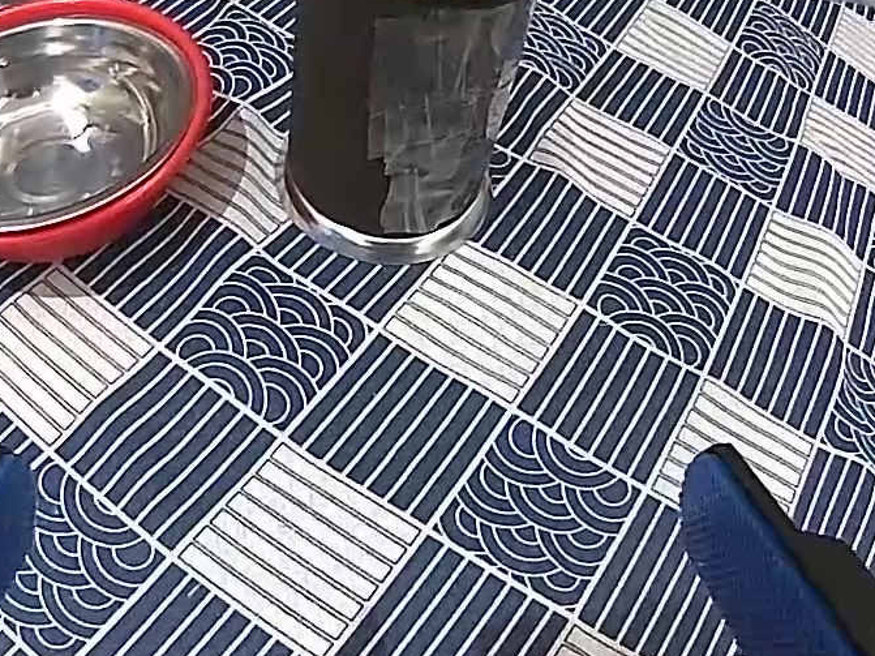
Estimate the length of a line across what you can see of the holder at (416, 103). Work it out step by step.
Real size: about 9.6 cm
Edge pixels: (294, 63), (510, 87)
Apparent size = sqrt((510 - 294)^2 + (87 - 63)^2) = 217 px
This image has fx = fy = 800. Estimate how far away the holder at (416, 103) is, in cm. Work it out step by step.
Depth = focal length * real size / apparent size = 800 * 9.6 / 217 = 35.4 cm
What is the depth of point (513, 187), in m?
0.451
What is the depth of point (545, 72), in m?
0.513
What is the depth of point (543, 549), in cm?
32.1
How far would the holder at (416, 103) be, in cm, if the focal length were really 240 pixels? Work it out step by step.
Depth = focal length * real size / apparent size = 240 * 9.6 / 217 = 10.6 cm
